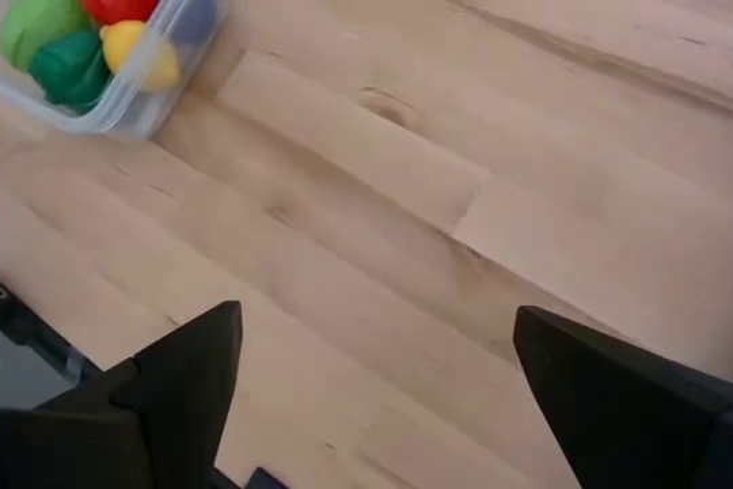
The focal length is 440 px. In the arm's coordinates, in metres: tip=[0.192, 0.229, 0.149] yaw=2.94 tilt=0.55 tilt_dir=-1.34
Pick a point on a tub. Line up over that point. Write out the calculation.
Tub: at (162, 95)
Where the gripper would land: (417, 312)
Offset right in the image ≈ -0.164 m
Offset up in the image ≈ 0.144 m
Image right, in the arm's axes = (cos(yaw), sin(yaw)) = (cos(2.94), sin(2.94)) = (-0.980, 0.200)
Image up, in the arm's axes = (-sin(yaw), cos(yaw)) = (-0.200, -0.980)
Move = offset right × image right + offset up × image up = -0.164 × (-0.980, 0.200) + 0.144 × (-0.200, -0.980) = (0.132, -0.174) m
Goal = tip + move = (0.192, 0.229) + (0.132, -0.174) = (0.324, 0.055) m
Length of the move = √(0.132² + (-0.174)²) = 0.218 m
Already lined up (within 0.02 m)? 0.218 ≥ 0.02, so no
